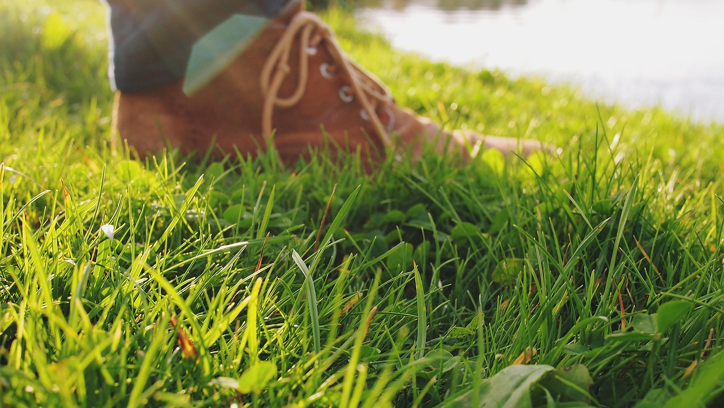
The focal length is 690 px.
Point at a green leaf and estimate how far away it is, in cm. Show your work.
Pixel: (569, 383)
Edge pixels: (539, 383), (592, 383)
Span in pixels = 592 - 539 = 53 px
Physical span ≈ 2.2 cm
Distance = focal length · physical span / span in pixels = 690 · 2.2 / 53 = 28.6 cm
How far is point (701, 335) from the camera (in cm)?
30.4
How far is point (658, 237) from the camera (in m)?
0.37
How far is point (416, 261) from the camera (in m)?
0.39
